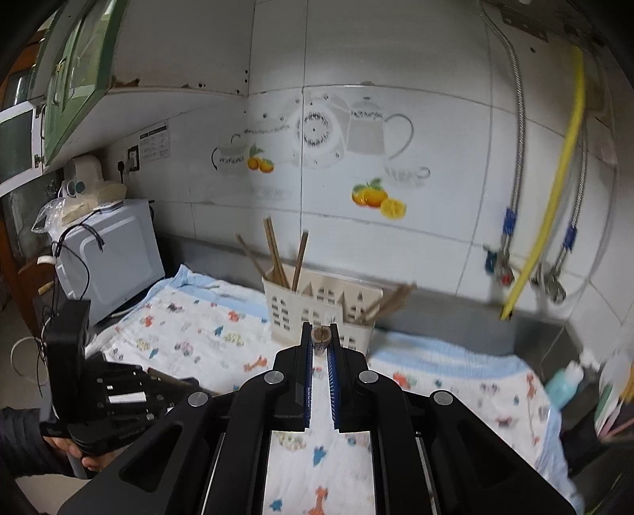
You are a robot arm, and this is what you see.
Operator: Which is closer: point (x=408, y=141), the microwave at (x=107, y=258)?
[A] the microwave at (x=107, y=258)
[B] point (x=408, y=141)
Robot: [B] point (x=408, y=141)
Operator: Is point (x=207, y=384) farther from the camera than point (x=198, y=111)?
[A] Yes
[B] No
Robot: [B] No
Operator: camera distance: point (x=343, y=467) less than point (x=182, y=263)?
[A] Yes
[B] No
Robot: [A] Yes
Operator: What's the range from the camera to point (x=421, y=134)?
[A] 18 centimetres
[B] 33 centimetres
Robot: [B] 33 centimetres
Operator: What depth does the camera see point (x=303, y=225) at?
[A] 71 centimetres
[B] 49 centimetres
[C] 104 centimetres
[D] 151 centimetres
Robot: [B] 49 centimetres
